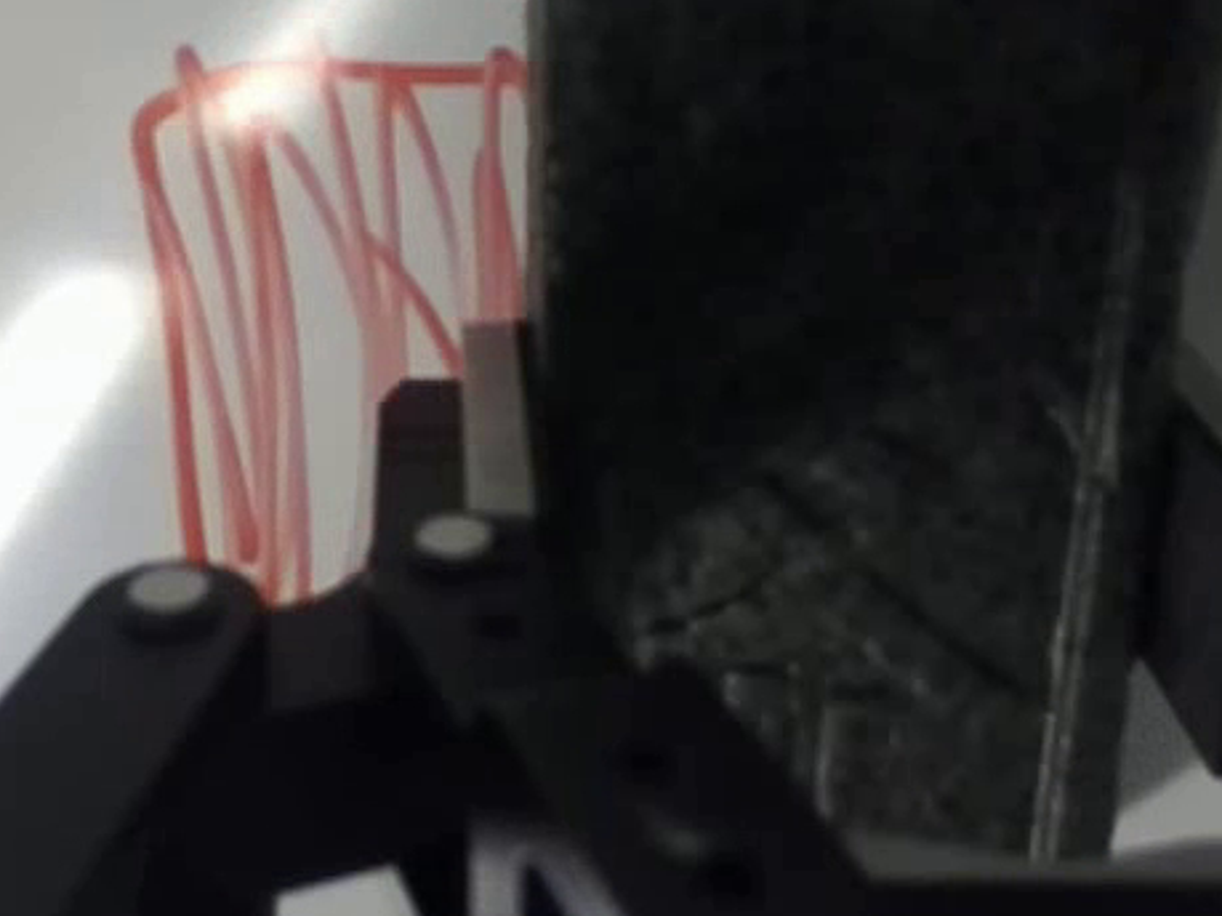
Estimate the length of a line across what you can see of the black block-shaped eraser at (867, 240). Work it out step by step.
Physical span ≈ 5.0 cm
Opposite edges: (531, 197), (1177, 281)
Span in the image = √((1177 - 531)² + (281 - 197)²) = 651 px
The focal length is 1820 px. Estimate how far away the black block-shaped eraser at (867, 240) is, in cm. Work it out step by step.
Depth = focal length × physical span / span in the image = 1820 × 5.0 / 651 = 14.0 cm
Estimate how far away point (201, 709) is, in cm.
10.8
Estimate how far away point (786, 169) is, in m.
0.137
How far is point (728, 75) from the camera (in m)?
0.135
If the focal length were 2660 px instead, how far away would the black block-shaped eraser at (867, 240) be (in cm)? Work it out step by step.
Depth = focal length × physical span / span in the image = 2660 × 5.0 / 651 = 20.4 cm
